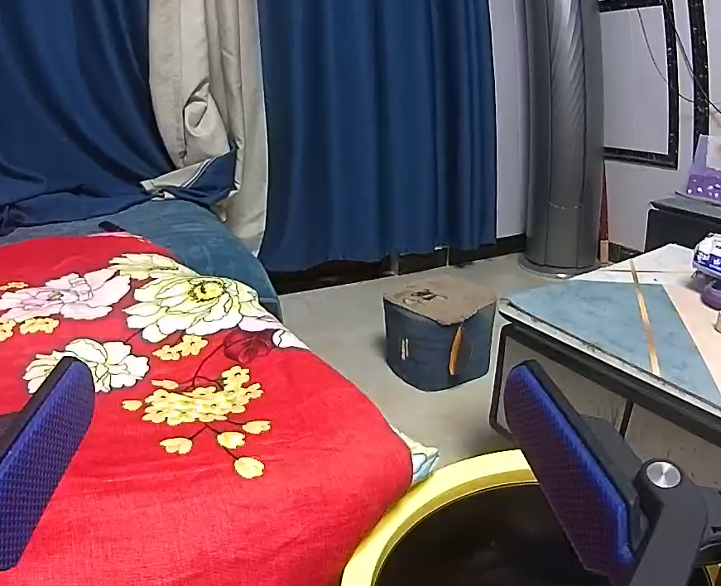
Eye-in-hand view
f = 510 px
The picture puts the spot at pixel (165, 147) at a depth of 1.69 meters.
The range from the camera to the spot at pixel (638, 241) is 2.25 meters.
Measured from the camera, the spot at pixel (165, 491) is 0.25 meters away.
